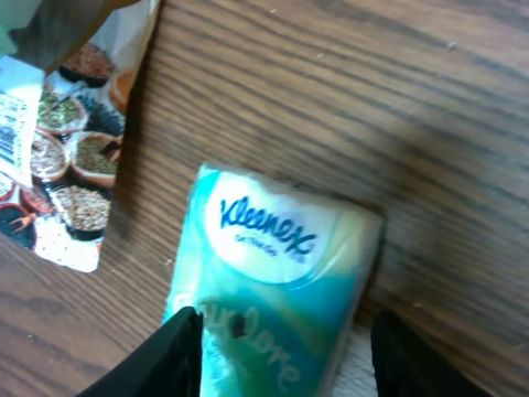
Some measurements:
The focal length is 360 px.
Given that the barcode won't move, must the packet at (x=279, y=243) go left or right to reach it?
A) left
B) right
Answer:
A
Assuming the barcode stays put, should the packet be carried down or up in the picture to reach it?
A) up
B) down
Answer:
A
